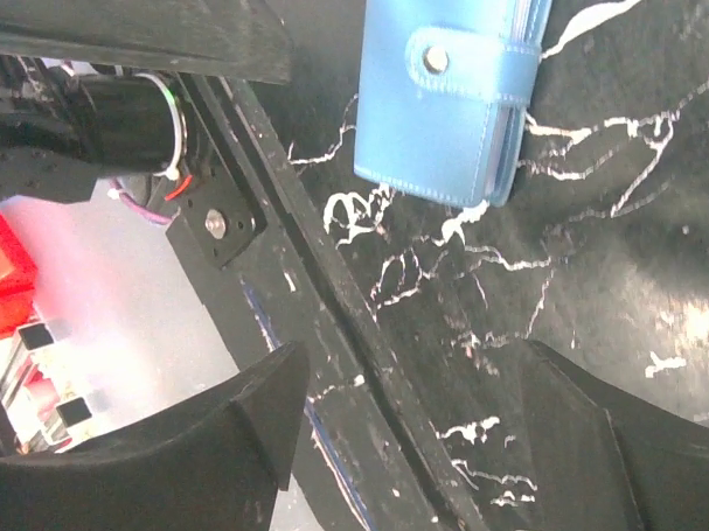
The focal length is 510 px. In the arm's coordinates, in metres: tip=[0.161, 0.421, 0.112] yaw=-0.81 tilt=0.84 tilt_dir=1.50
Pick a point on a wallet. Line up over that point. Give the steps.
Wallet: at (450, 49)
Spot straight below the gripper: (527, 275)
Offset right in the image ≈ -0.018 m
Offset up in the image ≈ 0.089 m
Image right, in the arm's axes = (cos(yaw), sin(yaw)) = (cos(-0.81), sin(-0.81)) = (0.689, -0.724)
Image up, in the arm's axes = (-sin(yaw), cos(yaw)) = (0.724, 0.689)
Move = offset right × image right + offset up × image up = -0.018 × (0.689, -0.724) + 0.089 × (0.724, 0.689) = (0.052, 0.074) m
Goal = tip + move = (0.161, 0.421) + (0.052, 0.074) = (0.213, 0.495) m
Length of the move = √(0.052² + 0.074²) = 0.090 m
Lined up to begin with (within 0.02 m)? 0.090 ≥ 0.02, so no
